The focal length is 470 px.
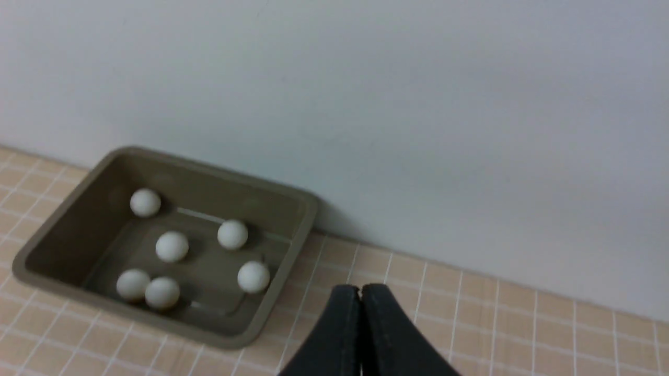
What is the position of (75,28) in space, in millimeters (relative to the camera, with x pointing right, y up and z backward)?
(-277, 173, -489)

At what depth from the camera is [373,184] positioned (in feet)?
1.806

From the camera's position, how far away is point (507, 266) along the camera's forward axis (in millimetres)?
606

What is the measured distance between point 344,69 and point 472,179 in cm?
17.7

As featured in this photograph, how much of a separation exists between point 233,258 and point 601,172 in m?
0.453

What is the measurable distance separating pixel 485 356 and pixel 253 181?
0.356 metres

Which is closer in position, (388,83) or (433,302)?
(388,83)

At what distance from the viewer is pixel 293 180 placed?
23.52 inches

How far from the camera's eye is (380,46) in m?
0.391

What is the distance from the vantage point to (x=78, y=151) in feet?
2.337

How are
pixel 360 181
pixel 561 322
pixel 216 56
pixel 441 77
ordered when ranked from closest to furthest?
pixel 441 77, pixel 216 56, pixel 360 181, pixel 561 322

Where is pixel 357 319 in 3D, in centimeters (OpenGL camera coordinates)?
(0.3, -2.5, -9.7)

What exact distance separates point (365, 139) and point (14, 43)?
16.53 inches

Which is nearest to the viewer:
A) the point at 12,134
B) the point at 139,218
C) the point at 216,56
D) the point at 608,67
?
the point at 608,67

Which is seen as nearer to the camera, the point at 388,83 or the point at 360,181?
the point at 388,83

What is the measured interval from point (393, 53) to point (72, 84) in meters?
0.412

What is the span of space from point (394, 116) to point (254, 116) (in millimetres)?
161

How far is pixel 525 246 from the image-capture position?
21.94 inches

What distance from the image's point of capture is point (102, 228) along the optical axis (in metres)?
0.639

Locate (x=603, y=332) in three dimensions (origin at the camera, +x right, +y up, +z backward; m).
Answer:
(0.318, -0.168, -0.586)

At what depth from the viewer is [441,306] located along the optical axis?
607mm

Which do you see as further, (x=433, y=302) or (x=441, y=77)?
(x=433, y=302)

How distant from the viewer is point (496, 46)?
0.359 metres
